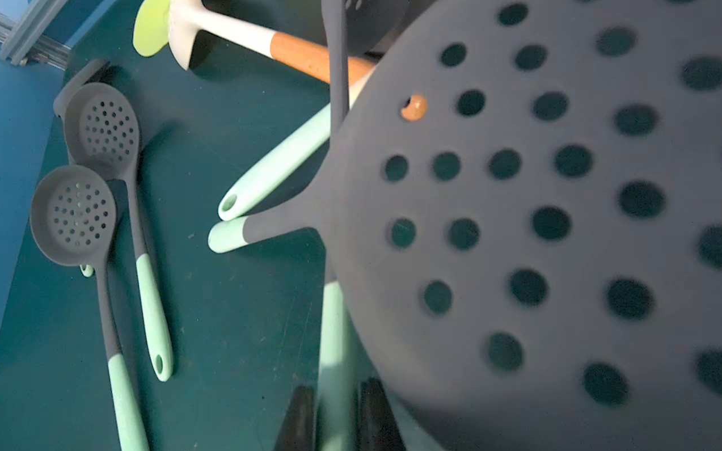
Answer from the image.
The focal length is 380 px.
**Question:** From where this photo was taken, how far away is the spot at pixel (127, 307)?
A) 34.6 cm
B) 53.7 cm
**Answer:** A)

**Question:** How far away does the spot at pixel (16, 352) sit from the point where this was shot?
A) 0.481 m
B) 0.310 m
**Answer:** A)

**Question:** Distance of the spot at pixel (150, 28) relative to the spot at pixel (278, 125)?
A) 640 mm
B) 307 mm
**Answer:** B)

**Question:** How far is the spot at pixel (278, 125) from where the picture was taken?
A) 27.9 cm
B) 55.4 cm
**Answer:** A)

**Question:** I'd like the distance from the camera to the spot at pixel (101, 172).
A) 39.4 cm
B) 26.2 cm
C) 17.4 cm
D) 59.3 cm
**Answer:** A)

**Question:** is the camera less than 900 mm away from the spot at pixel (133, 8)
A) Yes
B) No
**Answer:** A)

